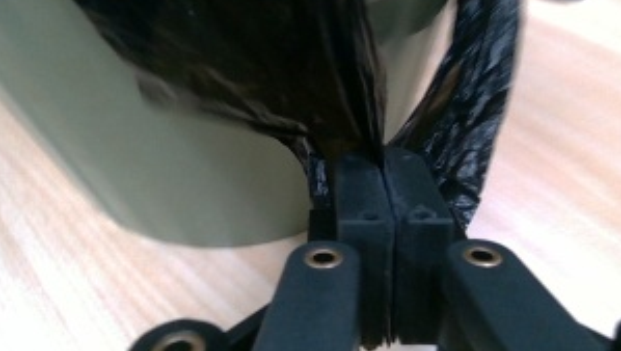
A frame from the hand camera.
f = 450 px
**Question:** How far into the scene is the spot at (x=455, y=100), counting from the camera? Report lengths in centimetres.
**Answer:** 11.5 centimetres

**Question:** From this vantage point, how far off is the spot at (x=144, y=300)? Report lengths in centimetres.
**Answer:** 16.8 centimetres

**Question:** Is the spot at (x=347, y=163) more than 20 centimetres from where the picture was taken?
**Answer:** no

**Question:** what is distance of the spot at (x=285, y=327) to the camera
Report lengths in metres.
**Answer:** 0.059 metres

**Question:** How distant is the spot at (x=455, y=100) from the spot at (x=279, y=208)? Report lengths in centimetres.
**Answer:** 7.6 centimetres

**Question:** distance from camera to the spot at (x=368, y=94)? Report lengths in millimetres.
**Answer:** 90 millimetres

